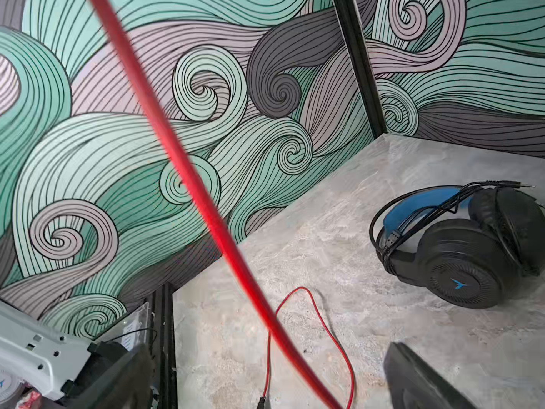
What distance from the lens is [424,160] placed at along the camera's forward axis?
57.6cm

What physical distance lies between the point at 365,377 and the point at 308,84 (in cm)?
60.9

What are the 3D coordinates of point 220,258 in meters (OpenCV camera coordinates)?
(-0.136, 0.134, 0.674)

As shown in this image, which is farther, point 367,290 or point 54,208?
point 54,208

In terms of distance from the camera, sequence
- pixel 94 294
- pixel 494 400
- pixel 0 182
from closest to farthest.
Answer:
pixel 494 400, pixel 0 182, pixel 94 294

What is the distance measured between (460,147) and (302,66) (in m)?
0.396

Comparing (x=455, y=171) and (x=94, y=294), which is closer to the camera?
(x=455, y=171)

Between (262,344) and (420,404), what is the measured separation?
15.47 inches

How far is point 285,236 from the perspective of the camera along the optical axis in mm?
613

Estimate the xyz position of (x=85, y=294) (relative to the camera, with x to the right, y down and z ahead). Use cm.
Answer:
(-47.5, 21.4, 64.6)

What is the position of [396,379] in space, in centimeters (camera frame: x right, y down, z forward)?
(4.1, 5.4, 8.6)

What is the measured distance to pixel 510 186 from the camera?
0.340 m

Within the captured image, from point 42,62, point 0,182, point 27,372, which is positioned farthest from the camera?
point 0,182

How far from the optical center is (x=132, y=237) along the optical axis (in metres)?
0.645

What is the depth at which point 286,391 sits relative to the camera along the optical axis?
356mm

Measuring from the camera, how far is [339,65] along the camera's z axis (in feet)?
2.281

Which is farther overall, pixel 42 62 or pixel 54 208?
pixel 54 208

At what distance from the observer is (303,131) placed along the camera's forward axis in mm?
718

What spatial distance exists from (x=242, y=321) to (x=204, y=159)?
0.369 meters

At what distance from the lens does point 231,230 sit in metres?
0.735

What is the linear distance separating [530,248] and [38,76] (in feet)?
2.595

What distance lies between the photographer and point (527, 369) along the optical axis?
26.2 centimetres

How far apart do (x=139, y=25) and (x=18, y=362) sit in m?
0.559
